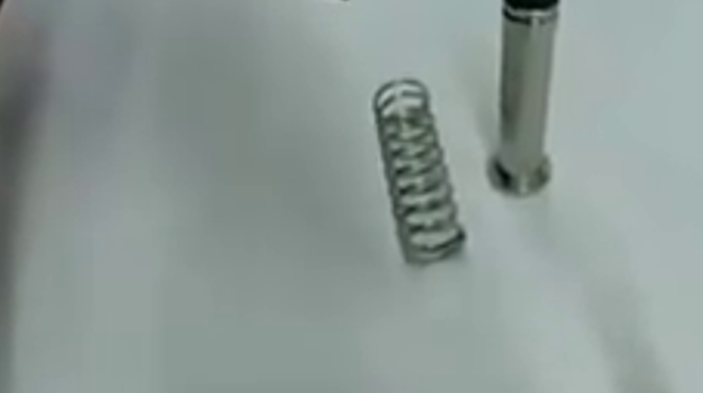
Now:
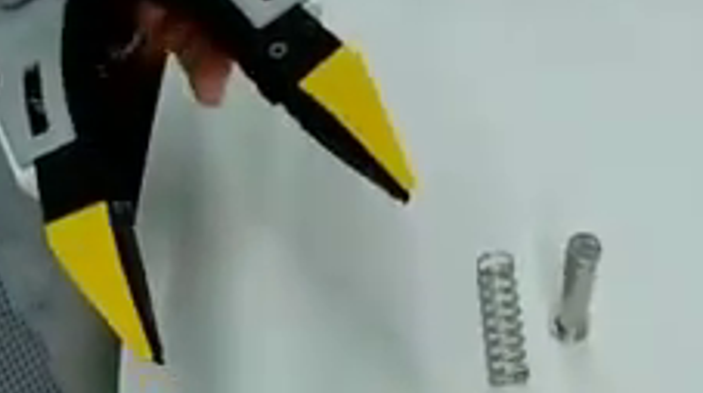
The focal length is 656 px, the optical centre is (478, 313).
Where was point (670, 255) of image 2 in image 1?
[646, 87]
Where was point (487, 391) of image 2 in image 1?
[403, 271]
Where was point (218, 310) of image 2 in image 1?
[42, 209]
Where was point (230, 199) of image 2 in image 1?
[73, 83]
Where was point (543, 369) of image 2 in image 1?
[484, 231]
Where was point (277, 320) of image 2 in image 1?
[111, 208]
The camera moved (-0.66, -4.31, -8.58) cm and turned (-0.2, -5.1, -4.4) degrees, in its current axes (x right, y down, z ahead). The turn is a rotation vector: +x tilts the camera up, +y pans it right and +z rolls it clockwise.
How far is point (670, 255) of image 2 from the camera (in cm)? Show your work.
In image 1: (646, 87)
Lens distortion: too large to triangulate
Depth ≈ 27.7 cm
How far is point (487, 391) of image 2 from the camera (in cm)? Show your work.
In image 1: (403, 271)
Lens distortion: small
Corrected for the turn = (403, 271) rotated by (0.2, 5.1, 4.4) degrees = (465, 266)
Shift in y = 266 − 391 = -125 px
Pixels from centre = 266 − 313 = -47 px
Depth = (focal length × move down − pixels from centre × move ahead) ÷ shift = (656 × (-4.31) − (-47) × (-8.58)) ÷ (-125) = (-2827.36 − 403.26) ÷ (-125) = -3230.62 ÷ (-125) = 25.8 cm
